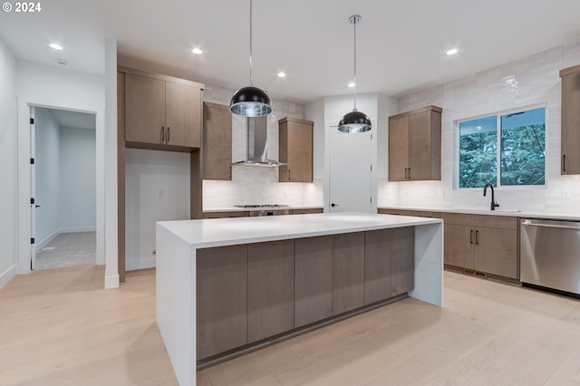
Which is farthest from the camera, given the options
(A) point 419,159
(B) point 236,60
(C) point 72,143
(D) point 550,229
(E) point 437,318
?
(C) point 72,143

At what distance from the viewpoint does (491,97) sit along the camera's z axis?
13.7ft

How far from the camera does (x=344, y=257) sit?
250 centimetres

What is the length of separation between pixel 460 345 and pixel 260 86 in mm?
4425

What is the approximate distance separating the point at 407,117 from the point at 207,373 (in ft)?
15.6

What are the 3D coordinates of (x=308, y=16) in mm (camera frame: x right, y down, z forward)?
(187, -1774, 2902)

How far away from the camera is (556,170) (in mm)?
3537

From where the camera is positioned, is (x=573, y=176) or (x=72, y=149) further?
(x=72, y=149)

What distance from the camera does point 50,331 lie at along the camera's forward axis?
2357 millimetres

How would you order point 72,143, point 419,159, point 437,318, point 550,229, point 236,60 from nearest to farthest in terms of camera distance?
point 437,318, point 550,229, point 236,60, point 419,159, point 72,143

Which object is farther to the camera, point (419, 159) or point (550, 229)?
point (419, 159)

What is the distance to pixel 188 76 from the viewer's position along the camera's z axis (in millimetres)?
4461

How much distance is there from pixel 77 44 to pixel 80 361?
3.52 meters

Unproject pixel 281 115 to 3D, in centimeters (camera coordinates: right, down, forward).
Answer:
(-17, -150, 557)

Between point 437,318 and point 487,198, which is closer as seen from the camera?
point 437,318

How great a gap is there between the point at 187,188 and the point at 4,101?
2.38 metres

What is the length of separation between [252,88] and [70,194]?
7994 mm

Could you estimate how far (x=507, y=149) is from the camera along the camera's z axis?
4156 mm

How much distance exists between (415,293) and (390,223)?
44.0 inches

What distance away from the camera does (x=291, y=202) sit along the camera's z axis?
18.7 feet

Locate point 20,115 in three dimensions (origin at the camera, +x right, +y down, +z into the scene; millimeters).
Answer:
(-3653, -1050, 3908)

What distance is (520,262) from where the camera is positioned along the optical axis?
3420 mm

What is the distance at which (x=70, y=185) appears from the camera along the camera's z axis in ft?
25.7
